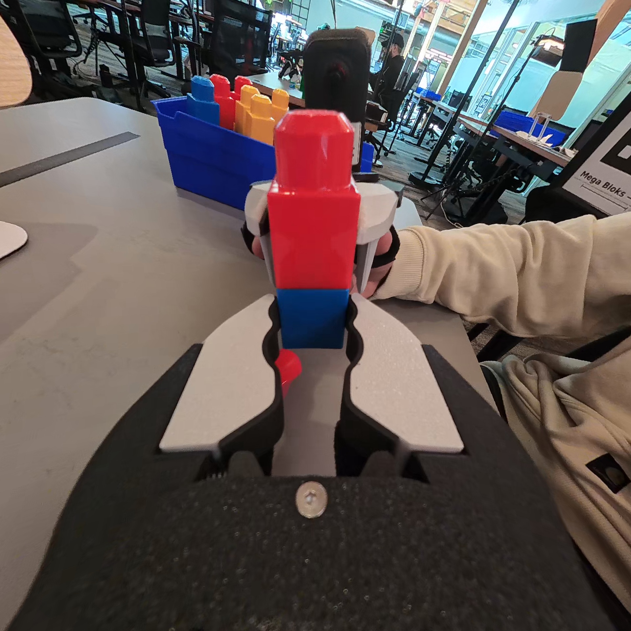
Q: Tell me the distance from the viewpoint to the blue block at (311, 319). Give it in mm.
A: That's 121mm.
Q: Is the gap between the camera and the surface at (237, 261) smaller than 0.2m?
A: No
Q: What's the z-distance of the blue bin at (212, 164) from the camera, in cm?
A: Looks like 36.2cm.
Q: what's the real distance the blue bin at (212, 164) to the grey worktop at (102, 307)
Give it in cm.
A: They're about 24.4cm apart.
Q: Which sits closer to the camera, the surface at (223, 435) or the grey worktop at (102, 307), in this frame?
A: The nearer one is the surface at (223, 435).
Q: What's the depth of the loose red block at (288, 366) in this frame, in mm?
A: Around 204mm.
